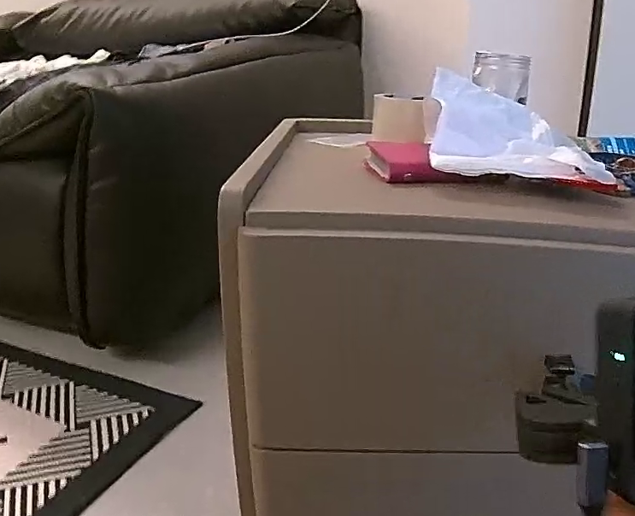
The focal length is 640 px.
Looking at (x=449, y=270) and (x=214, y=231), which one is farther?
(x=214, y=231)

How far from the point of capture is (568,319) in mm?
390

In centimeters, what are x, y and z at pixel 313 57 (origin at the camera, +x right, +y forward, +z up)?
(-2.1, 146.6, 47.6)

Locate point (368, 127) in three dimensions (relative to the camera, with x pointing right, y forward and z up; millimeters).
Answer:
(55, 724, 150)

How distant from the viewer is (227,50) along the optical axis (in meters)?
1.249

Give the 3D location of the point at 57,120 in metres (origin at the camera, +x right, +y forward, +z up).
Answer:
(-0.422, 0.962, 0.233)

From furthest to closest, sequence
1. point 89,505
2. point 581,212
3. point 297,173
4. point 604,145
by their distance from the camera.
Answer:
1. point 89,505
2. point 604,145
3. point 297,173
4. point 581,212

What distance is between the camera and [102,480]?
81.0 centimetres

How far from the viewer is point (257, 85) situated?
4.029 ft

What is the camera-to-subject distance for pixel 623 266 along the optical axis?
378 millimetres

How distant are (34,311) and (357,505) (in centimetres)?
91.2

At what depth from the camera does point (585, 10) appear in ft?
3.763

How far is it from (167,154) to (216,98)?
0.533 ft

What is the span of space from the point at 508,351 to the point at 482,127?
0.198 meters

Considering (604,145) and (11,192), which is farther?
(11,192)

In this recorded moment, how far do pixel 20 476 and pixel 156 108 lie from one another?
58.6 cm

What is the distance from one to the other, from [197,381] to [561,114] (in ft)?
2.898

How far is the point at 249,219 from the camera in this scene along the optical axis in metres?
0.400

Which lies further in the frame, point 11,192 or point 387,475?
point 11,192

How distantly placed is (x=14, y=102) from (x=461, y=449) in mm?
1022

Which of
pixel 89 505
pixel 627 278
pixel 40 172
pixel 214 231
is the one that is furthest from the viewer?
pixel 214 231

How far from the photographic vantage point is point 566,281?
0.383m

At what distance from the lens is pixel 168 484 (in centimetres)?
80.9
